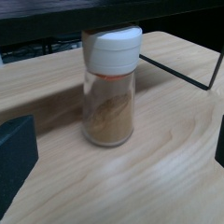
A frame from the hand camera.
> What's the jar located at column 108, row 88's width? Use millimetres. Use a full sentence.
The jar located at column 108, row 88 is approximately 66 millimetres in width.
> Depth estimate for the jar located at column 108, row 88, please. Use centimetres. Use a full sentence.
The jar located at column 108, row 88 sits 24.1 centimetres from the camera.
